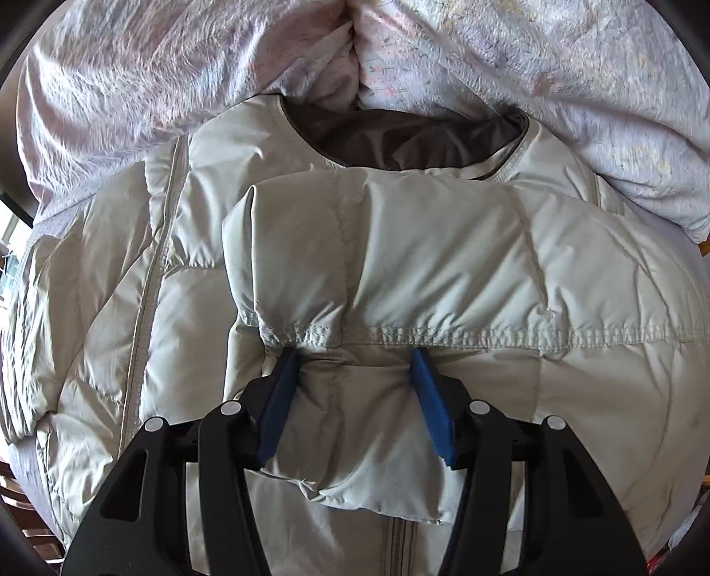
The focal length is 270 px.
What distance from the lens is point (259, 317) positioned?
0.102 m

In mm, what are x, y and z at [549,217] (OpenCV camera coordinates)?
(102, -37, 112)

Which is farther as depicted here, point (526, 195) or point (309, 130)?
point (309, 130)

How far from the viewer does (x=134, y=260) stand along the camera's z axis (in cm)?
13.6

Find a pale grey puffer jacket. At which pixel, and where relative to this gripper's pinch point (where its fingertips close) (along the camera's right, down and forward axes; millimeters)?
(187, 275), offset (-92, -43, -1)

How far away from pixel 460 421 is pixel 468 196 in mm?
94

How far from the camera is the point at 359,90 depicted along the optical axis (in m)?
0.178

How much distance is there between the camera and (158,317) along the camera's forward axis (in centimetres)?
12.1

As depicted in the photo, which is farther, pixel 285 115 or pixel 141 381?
pixel 285 115

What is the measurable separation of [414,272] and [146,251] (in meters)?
0.162

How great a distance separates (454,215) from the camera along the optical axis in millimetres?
107

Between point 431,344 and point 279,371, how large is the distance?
0.198ft

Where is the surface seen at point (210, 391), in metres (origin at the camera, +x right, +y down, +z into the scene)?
(-0.065, 0.047, 0.105)

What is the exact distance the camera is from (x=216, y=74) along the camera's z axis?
0.458 feet

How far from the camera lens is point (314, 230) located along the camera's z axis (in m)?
0.102

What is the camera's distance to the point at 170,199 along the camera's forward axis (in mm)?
149

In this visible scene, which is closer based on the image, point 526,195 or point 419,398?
point 419,398

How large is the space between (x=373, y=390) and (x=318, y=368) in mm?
24
